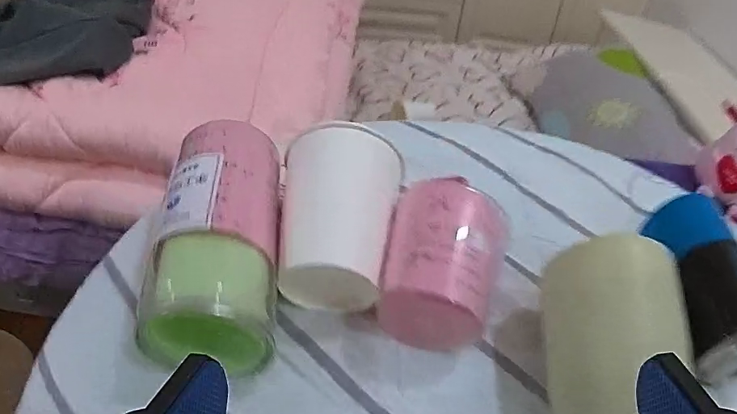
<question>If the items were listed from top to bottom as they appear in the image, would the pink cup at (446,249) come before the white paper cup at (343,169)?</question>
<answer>no</answer>
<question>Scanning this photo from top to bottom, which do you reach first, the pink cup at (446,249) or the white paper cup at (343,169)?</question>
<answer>the white paper cup</answer>
